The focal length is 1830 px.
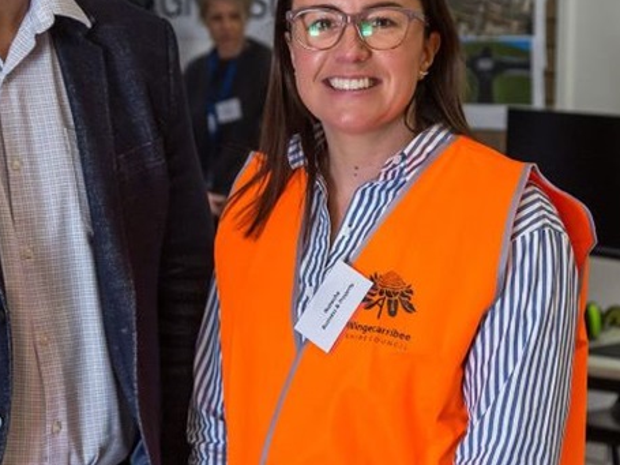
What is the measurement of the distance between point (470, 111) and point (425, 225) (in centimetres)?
448

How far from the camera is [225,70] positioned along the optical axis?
20.7 ft

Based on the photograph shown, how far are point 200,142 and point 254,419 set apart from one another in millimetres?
4377

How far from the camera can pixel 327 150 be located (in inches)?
82.1

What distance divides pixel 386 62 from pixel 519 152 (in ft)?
10.0

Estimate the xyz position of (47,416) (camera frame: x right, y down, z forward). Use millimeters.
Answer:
(-284, 199, 1973)

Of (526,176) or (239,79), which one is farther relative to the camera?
(239,79)

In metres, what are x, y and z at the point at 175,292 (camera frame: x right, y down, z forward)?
(-0.16, 0.07, 2.22)

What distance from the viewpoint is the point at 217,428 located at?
209 cm

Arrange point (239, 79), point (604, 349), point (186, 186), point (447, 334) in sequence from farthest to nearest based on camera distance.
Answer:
1. point (239, 79)
2. point (604, 349)
3. point (186, 186)
4. point (447, 334)

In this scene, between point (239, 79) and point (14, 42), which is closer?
point (14, 42)

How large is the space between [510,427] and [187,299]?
20.2 inches

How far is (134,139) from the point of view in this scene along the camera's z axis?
2.10m

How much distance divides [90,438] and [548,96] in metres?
4.42

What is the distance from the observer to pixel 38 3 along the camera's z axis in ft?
6.65

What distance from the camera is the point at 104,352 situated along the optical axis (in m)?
2.02

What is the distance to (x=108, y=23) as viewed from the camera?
2.12 m

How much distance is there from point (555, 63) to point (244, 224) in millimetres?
4307

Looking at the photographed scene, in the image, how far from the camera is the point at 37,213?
1990 millimetres

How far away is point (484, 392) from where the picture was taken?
6.18 feet

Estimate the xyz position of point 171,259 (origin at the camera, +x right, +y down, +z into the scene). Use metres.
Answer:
(-0.17, 0.03, 2.22)

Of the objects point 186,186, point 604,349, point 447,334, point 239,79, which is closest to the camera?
point 447,334

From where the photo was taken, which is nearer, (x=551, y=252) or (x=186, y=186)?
(x=551, y=252)
